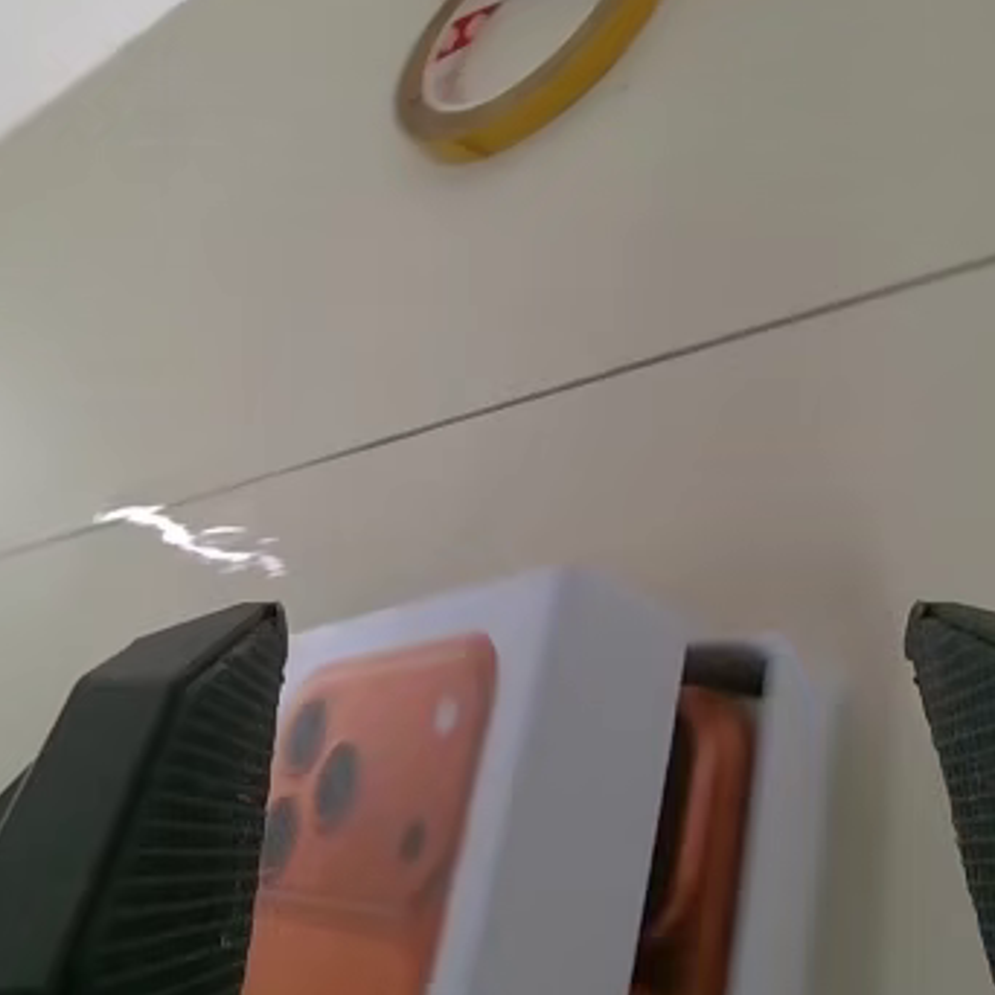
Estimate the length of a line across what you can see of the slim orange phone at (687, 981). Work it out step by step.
Physical size ~ 1.4 cm
Opposite edges: (635, 973), (727, 988)
Size in pixels = sqrt((727 - 635)**2 + (988 - 973)**2) = 93 px
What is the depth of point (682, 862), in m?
0.172
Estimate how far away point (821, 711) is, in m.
0.187
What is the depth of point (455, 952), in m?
0.157
